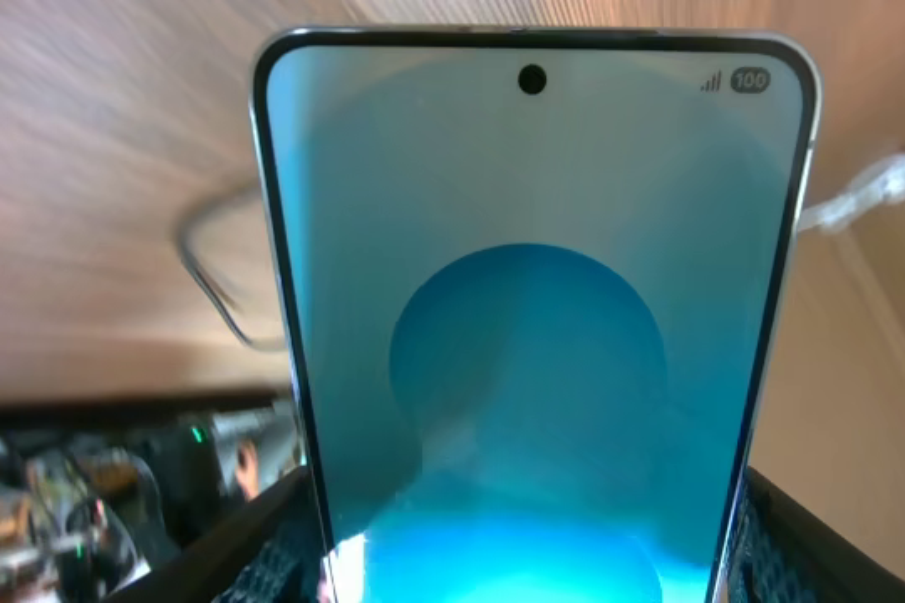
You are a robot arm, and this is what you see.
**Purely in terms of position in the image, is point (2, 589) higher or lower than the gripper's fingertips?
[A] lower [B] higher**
A

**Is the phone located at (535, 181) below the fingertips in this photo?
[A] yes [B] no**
B

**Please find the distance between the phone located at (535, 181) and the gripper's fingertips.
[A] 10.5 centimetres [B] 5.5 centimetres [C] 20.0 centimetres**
B

